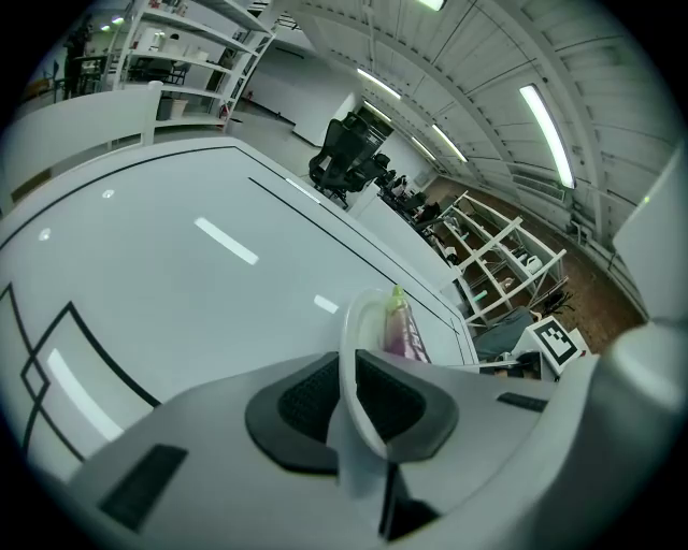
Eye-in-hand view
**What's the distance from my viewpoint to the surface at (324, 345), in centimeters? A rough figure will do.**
14

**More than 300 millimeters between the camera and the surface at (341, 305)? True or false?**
false

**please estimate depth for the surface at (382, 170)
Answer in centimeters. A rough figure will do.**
240

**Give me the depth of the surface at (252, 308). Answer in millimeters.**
122

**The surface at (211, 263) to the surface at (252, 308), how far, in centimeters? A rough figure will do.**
6

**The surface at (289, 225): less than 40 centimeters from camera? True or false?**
true

